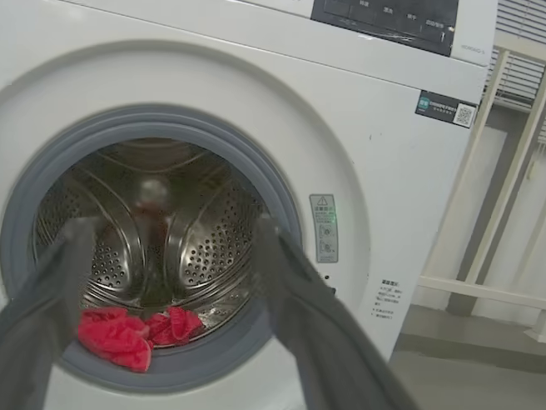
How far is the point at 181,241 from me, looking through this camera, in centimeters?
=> 78.8 cm.
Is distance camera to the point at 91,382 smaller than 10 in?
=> No.
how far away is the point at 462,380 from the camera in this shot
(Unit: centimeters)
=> 147.4 cm.
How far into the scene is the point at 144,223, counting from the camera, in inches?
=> 30.4 in.
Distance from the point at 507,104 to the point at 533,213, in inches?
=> 18.2 in.
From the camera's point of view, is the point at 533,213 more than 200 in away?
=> No.
